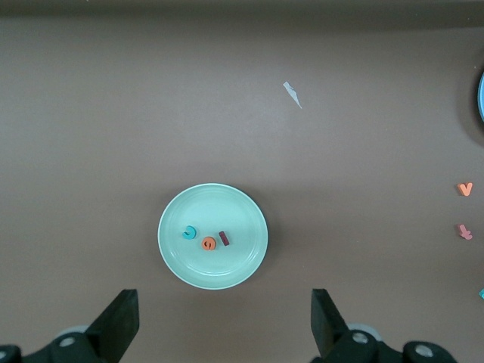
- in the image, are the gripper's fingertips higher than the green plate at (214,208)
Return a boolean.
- False.
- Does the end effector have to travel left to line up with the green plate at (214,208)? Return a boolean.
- true
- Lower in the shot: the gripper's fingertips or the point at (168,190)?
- In the shot, the gripper's fingertips appear lower than the point at (168,190).
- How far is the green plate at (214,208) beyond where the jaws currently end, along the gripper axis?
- The green plate at (214,208): 0.374m.
